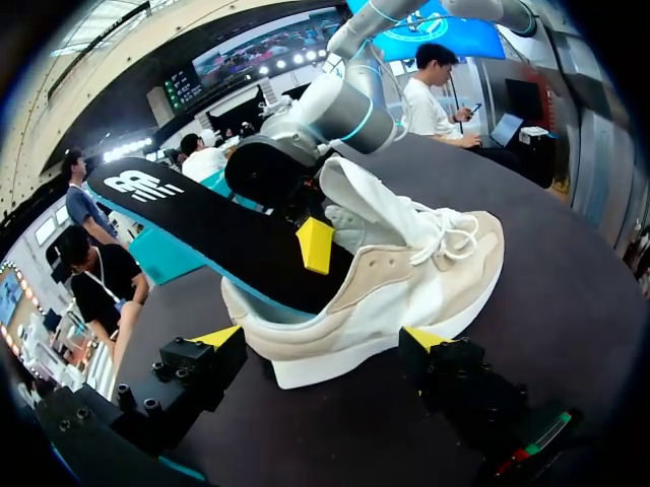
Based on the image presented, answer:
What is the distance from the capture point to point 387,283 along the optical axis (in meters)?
0.13

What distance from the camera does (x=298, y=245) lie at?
161mm

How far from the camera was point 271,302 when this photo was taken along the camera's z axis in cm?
12.4

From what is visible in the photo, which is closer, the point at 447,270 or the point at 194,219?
the point at 194,219

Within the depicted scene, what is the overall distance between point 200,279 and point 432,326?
0.43 m

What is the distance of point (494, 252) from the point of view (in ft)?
0.49

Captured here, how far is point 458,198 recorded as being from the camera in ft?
1.04

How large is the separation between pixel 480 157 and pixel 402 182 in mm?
256

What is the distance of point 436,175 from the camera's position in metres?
0.41

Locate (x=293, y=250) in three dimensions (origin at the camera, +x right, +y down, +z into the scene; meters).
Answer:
(-0.021, 0.001, 0.154)

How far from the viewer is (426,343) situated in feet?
0.26

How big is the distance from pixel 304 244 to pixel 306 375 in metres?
0.12

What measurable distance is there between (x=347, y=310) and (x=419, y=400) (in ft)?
0.36

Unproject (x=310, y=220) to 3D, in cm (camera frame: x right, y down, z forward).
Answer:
(-0.9, -2.2, 16.6)

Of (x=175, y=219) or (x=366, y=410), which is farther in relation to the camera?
(x=366, y=410)

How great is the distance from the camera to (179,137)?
5027 mm

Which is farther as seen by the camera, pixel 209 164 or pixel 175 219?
pixel 209 164
